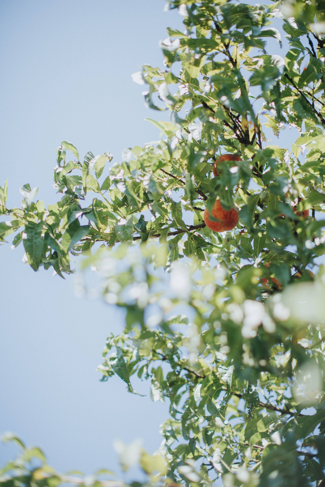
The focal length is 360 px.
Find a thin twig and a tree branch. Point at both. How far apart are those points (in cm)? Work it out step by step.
Thin twig: pixel (184, 183), depth ≈ 63.7 cm
Tree branch: pixel (272, 407), depth ≈ 74.5 cm
Difference across the image ≈ 47.8 cm
Depth difference = 74.5 - 63.7 = 10.8 cm
Distance = √(difference across the image² + depth difference²) = √(47.8² + 10.8²) = 49.0 cm
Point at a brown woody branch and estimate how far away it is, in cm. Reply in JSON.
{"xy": [153, 236], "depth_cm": 68.7}
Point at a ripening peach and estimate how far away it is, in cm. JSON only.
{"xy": [222, 217], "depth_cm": 67.4}
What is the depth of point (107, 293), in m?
0.361
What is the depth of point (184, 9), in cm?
54.7
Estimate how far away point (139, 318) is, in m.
0.339
